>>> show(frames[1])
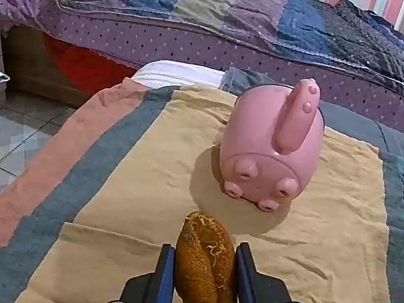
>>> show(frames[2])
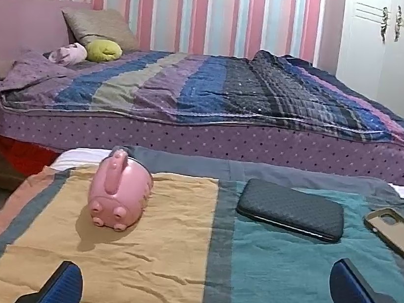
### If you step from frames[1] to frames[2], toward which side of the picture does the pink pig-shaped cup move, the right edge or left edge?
Left edge.

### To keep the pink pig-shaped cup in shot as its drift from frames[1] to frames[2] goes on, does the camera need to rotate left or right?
Left.

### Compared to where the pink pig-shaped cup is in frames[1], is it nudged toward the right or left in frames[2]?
Left.

